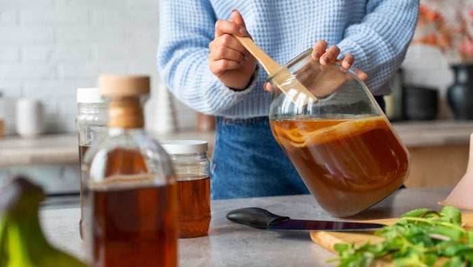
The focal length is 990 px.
Compute the depth of the knife in camera coordinates. [m] No need to be exact.

1.3 meters

How far is it from the wooden stirring stick at pixel <281, 76> over to the knife at pixel <290, 224>? [m] No need to be exact.

0.2 meters

Need depth of the small glass jar at pixel <89, 126> from the camera. [m] No need to be exact.

1.3 meters

Estimate how far from the lens the large glass jar at pixel <335, 136> is. [m] No need to be exact.

1.3 meters

Could you estimate how far the spot at pixel <38, 17> is from the camera? [m] No need to be exact.

3.2 meters

Let me know the depth of the cork stopper at pixel <124, 99>. [m] No need to be exact.

1.0 meters

what depth is the wooden stirring stick at
[m] No need to be exact.

1.4 meters

Find the distance between the white ceramic object at pixel <162, 112> and the camera. [m] No need to be exact.

3.2 meters

